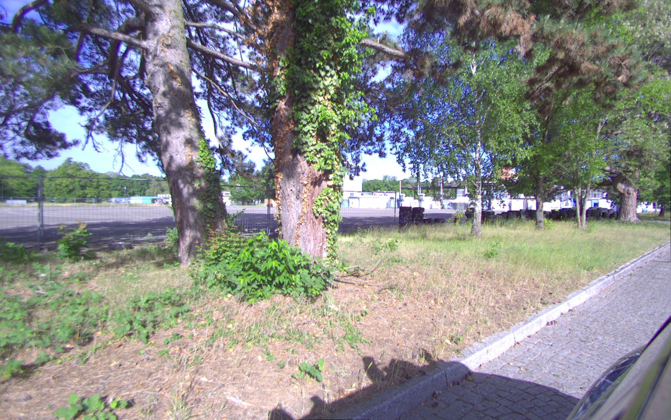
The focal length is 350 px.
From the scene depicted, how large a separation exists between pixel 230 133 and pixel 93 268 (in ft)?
19.1

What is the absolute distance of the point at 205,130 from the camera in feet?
20.7

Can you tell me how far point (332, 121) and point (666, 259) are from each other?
12172 millimetres

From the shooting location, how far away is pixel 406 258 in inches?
280

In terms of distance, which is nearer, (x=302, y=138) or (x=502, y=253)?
(x=302, y=138)

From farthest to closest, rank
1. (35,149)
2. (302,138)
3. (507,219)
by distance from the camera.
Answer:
(507,219)
(35,149)
(302,138)

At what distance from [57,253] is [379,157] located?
31.9 ft

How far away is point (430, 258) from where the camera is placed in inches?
293

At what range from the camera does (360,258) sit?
6.65 meters

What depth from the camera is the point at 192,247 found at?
576 cm

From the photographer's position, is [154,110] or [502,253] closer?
[154,110]

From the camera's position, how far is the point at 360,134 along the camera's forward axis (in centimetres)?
1201

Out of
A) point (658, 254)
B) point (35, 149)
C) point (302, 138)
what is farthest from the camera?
point (658, 254)

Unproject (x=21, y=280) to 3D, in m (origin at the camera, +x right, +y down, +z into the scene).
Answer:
(-4.36, 1.01, 4.89)

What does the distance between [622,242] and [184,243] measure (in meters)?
13.6

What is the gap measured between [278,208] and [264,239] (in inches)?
32.0

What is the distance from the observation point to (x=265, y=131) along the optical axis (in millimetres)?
5125

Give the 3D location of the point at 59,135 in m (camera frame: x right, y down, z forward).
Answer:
(-9.01, -2.24, 11.51)

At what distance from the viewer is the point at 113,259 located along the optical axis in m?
7.13

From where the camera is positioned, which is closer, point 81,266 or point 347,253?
point 81,266

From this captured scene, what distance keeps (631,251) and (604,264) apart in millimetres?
3554

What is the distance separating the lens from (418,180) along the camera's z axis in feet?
45.4

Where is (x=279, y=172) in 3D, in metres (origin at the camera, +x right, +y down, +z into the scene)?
(-0.72, -0.46, 4.85)
